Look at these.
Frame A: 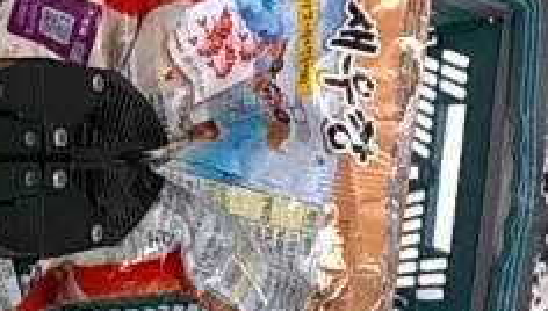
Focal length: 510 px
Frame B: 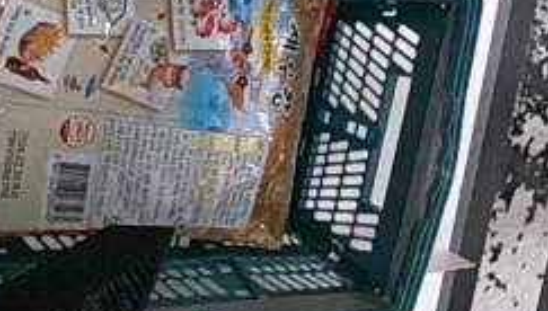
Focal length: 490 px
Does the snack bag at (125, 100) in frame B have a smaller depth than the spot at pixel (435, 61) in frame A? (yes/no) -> Yes.
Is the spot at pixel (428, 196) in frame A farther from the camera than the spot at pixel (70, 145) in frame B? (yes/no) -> Yes.
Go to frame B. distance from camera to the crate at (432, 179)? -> Around 26.9 cm.
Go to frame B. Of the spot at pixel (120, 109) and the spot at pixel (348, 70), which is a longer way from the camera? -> The spot at pixel (348, 70).
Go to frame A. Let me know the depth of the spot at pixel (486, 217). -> Around 26.0 cm.
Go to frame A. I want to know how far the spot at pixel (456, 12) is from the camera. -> Around 27.3 cm.
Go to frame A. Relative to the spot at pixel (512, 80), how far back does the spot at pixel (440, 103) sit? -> Around 6.1 cm.
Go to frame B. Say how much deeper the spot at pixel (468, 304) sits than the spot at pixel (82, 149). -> Around 146.4 cm.
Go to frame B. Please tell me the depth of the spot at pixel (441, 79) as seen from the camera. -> Around 27.0 cm.
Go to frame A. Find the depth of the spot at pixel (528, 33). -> Around 24.6 cm.
